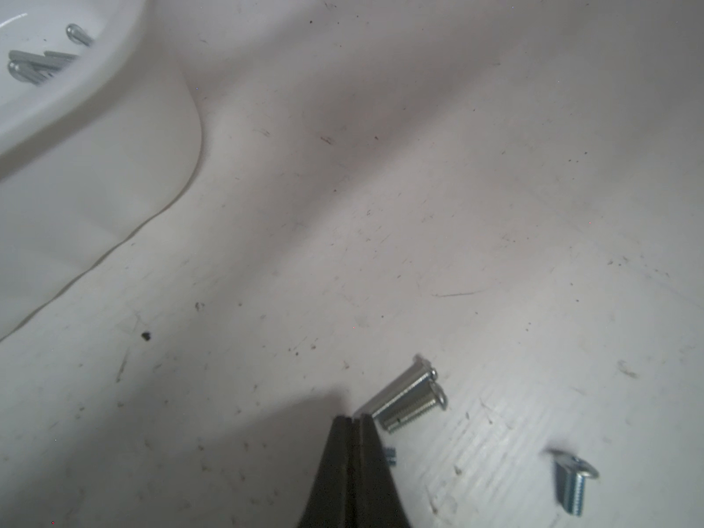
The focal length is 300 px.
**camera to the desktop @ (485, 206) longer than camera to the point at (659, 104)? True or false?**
false

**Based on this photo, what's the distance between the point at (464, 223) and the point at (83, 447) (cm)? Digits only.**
16.6

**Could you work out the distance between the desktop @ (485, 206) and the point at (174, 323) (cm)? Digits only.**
14.2

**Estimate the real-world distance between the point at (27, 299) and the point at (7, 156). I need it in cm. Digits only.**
6.0

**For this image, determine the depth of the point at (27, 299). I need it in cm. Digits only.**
10.5

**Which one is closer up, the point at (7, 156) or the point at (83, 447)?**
point at (7, 156)

